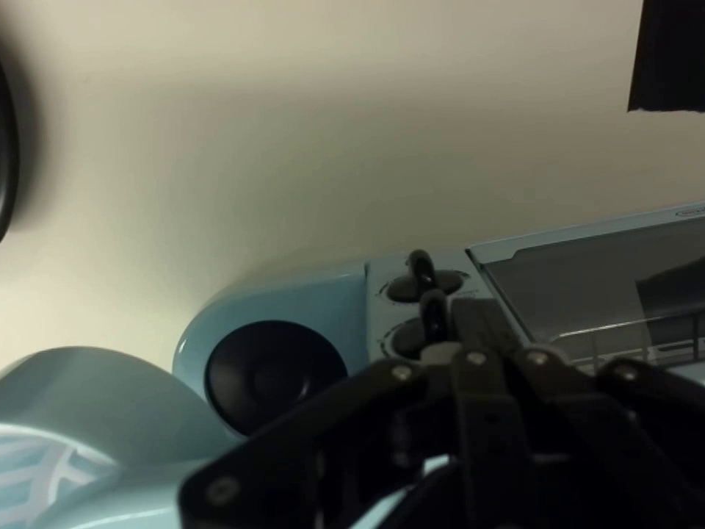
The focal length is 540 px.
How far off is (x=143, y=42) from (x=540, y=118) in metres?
0.233

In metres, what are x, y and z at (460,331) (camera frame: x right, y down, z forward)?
(0.029, 0.018, 0.146)

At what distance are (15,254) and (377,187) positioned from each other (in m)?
0.236

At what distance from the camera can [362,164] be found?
328mm

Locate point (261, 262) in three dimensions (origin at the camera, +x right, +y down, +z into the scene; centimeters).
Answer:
(-5.9, -0.1, 35.0)

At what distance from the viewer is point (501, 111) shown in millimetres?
315

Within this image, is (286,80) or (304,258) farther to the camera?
(304,258)

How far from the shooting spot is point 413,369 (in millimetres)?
122

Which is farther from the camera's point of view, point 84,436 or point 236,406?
point 236,406

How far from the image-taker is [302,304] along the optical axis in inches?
13.52

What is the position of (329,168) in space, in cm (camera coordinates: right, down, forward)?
(-1.4, -5.9, 32.9)

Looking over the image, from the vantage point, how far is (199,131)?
0.325 m

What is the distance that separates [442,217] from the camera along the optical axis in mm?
337

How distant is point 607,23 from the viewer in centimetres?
29.7

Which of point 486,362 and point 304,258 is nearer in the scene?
point 486,362

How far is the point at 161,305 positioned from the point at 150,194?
0.244 feet

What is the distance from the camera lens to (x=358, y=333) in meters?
0.344

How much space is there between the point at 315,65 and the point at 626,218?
20.4 centimetres

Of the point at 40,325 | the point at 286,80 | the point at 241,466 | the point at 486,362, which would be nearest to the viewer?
the point at 241,466

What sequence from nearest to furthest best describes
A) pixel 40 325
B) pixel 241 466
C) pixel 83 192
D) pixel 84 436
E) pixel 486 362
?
pixel 241 466 < pixel 486 362 < pixel 84 436 < pixel 83 192 < pixel 40 325

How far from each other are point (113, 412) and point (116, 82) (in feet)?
0.695

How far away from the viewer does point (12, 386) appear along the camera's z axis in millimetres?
187

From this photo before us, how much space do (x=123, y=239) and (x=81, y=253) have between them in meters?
0.030
